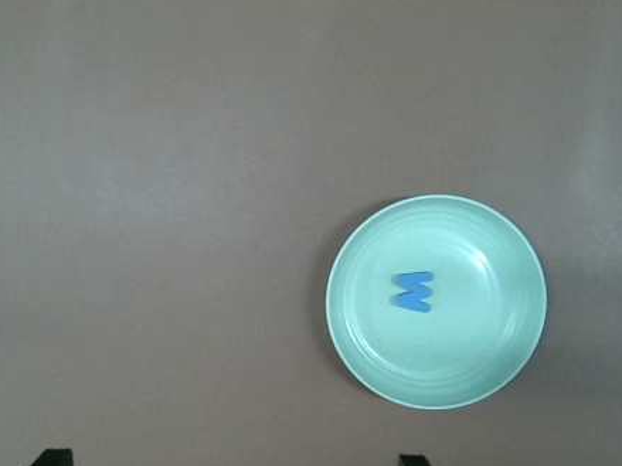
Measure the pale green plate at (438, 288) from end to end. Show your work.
True size ~ 20.0 cm
Endpoints: (326, 302), (546, 302)
Apparent size = 546 - 326 = 220 px
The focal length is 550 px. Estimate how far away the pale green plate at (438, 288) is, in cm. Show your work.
Distance = focal length * true size / apparent size = 550 * 20.0 / 220 = 50.0 cm
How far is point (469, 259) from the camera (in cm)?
51.8
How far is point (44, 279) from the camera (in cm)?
55.8
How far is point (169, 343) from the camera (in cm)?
55.3
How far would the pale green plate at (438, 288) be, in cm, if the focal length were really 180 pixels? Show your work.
Distance = focal length * true size / apparent size = 180 * 20.0 / 220 = 16.4 cm
